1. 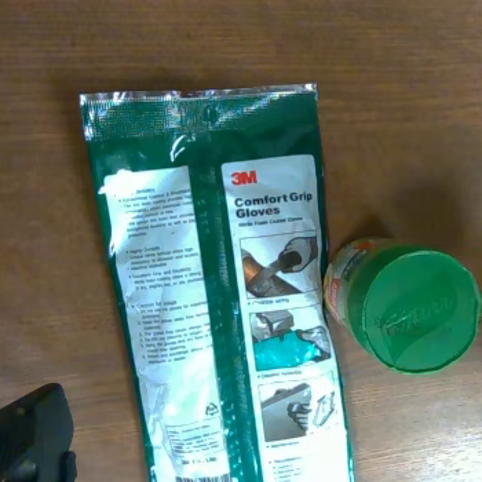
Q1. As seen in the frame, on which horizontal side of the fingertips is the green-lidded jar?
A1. Right

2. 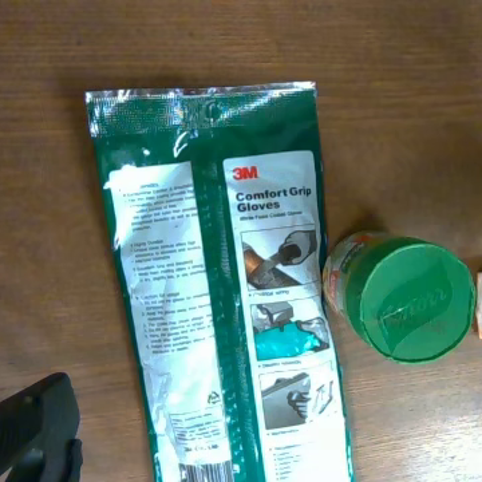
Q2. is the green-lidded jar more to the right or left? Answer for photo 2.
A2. Right

